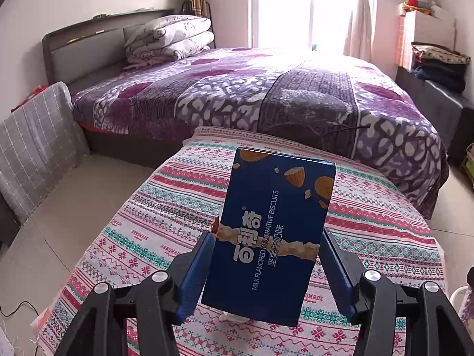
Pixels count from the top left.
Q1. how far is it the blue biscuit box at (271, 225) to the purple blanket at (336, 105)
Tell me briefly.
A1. approx 512 mm

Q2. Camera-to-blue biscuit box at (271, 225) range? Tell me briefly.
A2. Somewhere near 106 mm.

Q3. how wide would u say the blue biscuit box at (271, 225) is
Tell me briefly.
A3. roughly 52 mm

